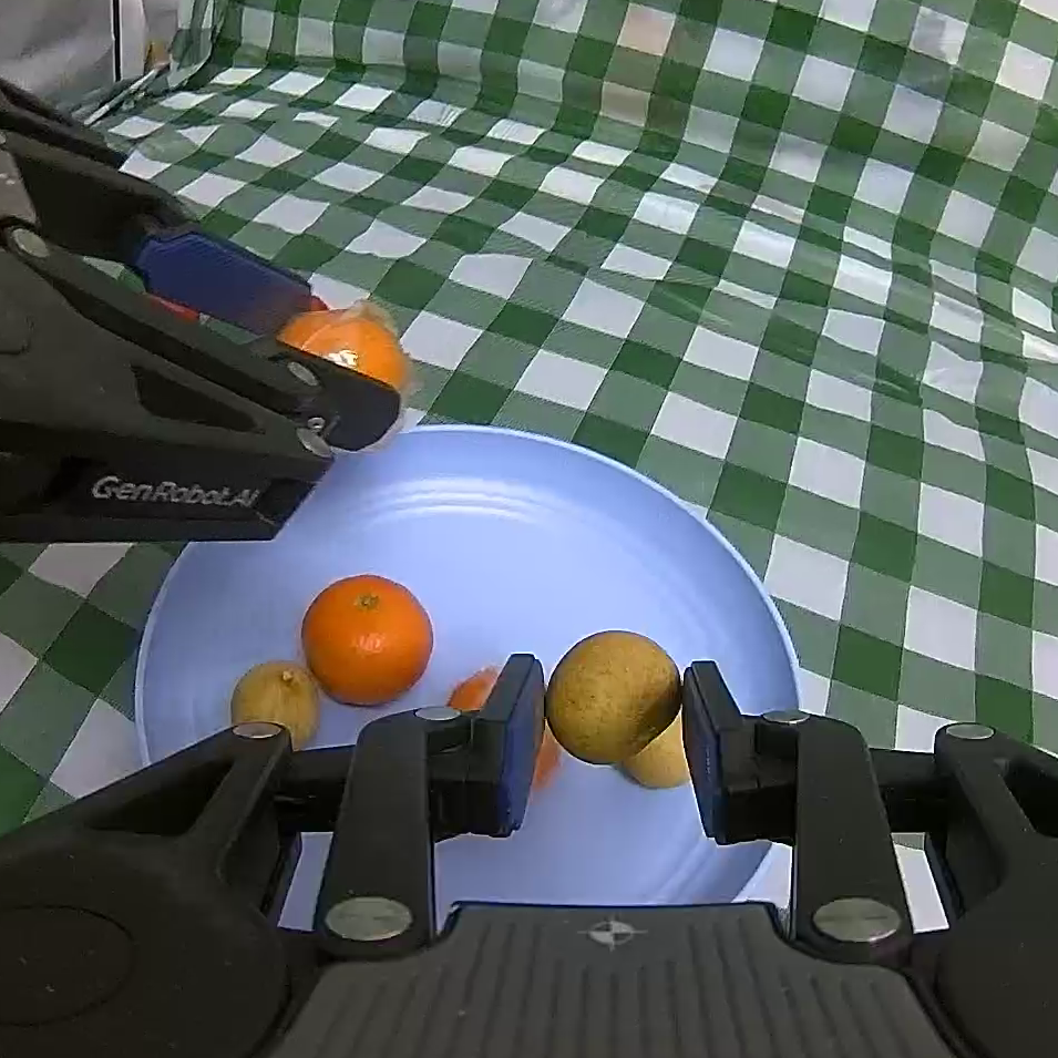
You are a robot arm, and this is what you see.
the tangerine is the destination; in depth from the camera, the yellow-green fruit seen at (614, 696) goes farther
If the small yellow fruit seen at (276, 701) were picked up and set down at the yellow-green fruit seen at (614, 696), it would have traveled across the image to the right.
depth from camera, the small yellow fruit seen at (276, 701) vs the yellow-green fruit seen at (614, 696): farther
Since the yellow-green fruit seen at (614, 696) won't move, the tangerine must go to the right in the image to meet it.
